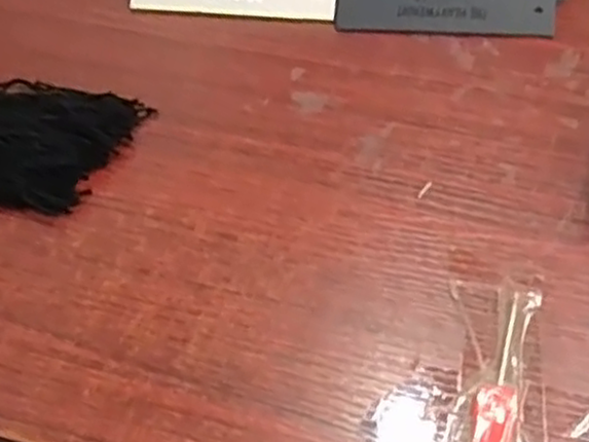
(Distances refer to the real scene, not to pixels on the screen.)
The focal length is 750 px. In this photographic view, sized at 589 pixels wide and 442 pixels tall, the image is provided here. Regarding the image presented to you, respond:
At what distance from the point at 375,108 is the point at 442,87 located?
0.041 metres

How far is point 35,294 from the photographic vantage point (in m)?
0.325

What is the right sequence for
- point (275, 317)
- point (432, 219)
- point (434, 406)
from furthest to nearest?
point (432, 219) > point (275, 317) > point (434, 406)

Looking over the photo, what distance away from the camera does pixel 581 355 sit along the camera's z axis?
285 mm

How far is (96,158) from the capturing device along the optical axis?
37.3 centimetres

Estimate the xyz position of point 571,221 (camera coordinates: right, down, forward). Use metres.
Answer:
(0.124, 0.000, 0.334)

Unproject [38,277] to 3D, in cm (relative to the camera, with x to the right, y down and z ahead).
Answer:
(-11.2, 2.5, 33.3)

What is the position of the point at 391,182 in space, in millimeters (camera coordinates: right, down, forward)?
(46, -18, 358)

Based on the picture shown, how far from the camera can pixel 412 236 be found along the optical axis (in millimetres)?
332

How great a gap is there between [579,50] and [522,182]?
0.389 feet

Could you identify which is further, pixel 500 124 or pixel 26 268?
pixel 500 124

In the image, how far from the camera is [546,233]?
0.329 metres

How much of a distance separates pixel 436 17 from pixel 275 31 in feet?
0.313

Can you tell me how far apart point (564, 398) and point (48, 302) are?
21.2 centimetres

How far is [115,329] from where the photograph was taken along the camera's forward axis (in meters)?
0.309

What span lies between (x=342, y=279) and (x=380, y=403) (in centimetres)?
6.2

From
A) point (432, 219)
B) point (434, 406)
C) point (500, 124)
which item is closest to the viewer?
point (434, 406)

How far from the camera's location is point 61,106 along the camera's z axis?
0.381 meters

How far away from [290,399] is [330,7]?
0.264 meters

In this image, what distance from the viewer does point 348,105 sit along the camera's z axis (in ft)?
1.319

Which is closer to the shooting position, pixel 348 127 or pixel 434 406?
pixel 434 406

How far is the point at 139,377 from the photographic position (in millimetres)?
293

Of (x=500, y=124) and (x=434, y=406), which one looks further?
(x=500, y=124)
